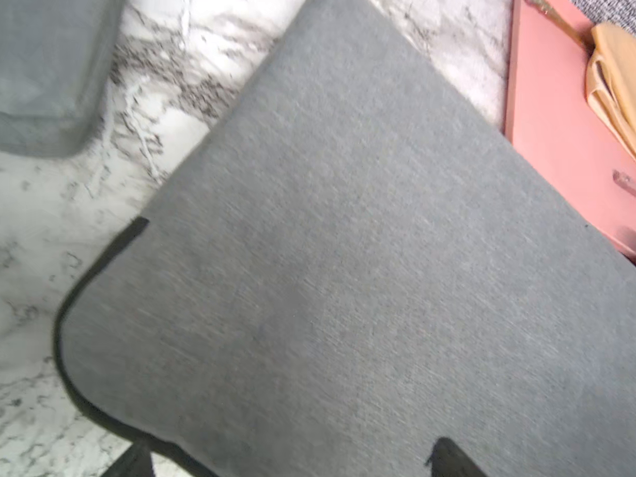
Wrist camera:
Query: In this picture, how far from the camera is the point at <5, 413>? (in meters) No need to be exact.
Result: ~0.12 m
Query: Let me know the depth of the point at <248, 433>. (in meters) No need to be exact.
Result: ~0.13 m
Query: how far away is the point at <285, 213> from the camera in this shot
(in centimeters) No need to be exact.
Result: ~16 cm
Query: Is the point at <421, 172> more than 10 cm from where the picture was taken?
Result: yep
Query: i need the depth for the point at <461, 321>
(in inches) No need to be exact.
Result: ~8 in
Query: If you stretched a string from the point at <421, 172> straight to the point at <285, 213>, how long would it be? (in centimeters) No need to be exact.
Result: ~10 cm
